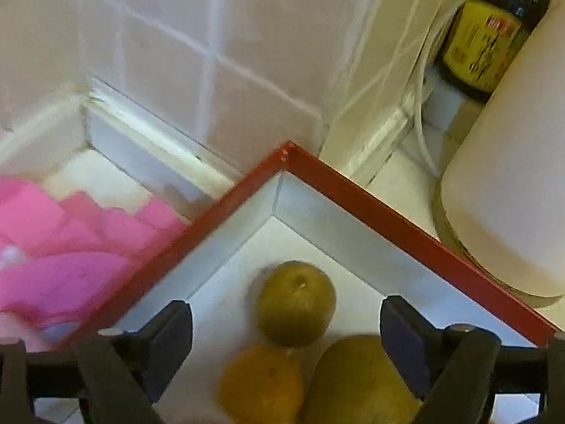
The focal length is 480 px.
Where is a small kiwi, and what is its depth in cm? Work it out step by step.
Pixel: (295, 302)
Endpoints: (259, 289), (329, 321)
Span in pixels = √((329 - 259)² + (321 - 289)²) = 77 px
True span ≈ 3.9 cm
Depth = focal length · true span / span in pixels = 480 · 3.9 / 77 = 24.3 cm
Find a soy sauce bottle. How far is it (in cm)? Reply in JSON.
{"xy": [509, 14], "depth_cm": 37.2}
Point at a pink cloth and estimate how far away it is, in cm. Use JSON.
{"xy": [15, 257], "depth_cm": 26.5}
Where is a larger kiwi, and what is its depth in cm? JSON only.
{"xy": [359, 393], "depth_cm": 19.5}
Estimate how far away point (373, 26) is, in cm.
20.5
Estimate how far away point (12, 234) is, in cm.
28.0
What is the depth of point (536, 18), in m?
0.366
